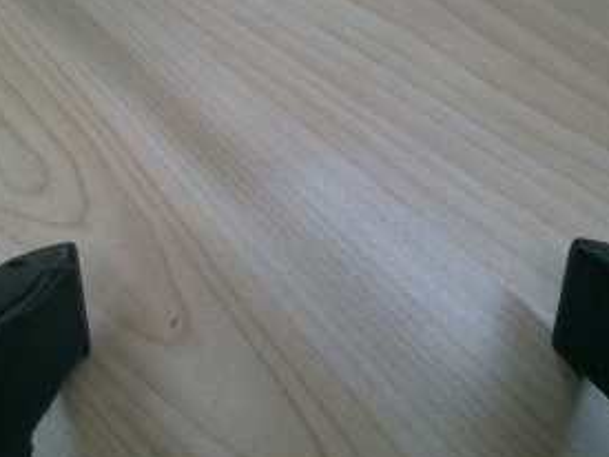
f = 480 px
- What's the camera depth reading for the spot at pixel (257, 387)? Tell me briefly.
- 92 millimeters from the camera.
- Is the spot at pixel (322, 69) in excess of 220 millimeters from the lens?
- No.
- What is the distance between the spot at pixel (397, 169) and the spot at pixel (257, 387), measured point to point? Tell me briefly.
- About 59 millimeters, straight-line.
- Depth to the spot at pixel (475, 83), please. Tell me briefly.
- About 129 millimeters from the camera.
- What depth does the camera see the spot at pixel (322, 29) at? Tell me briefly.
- It's roughly 135 millimeters from the lens.
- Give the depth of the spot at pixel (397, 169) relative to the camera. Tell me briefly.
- 115 millimeters.
